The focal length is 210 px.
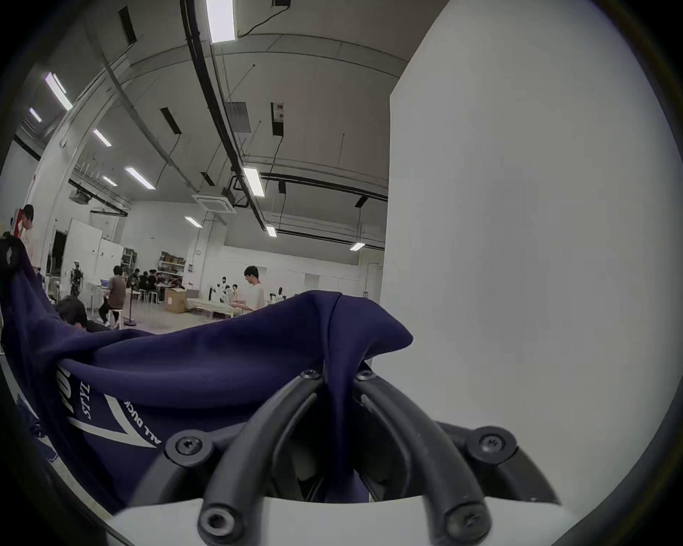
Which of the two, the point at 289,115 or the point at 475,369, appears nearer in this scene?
the point at 475,369

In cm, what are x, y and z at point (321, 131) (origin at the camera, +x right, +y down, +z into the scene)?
(-49.6, -354.3, 436.7)

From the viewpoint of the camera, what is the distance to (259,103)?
133.27 inches

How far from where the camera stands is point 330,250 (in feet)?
28.78

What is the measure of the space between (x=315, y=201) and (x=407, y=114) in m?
7.56

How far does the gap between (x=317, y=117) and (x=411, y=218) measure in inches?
182.03

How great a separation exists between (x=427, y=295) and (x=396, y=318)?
0.24 metres

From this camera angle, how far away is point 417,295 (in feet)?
2.44

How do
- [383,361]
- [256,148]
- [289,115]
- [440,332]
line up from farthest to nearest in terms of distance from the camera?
[256,148]
[289,115]
[383,361]
[440,332]

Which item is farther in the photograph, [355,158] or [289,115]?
[355,158]

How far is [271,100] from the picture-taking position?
10.951 ft

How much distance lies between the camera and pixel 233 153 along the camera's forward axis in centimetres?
301.2

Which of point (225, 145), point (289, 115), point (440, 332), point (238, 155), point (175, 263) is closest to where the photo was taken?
point (440, 332)

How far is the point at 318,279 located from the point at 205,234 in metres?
5.36

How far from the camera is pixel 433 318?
24.68 inches

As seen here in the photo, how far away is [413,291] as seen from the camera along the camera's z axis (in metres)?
0.78

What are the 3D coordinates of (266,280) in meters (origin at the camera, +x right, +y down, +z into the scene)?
(-3.036, 0.302, 7.970)

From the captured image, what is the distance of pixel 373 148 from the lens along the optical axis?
15.676 feet

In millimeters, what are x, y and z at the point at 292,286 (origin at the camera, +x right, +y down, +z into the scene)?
(-2007, 537, 8196)

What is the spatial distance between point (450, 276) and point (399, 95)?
4.614ft

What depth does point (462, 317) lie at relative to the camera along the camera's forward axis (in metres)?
0.49

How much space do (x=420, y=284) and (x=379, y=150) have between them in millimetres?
5348

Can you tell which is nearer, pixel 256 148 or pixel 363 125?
pixel 363 125
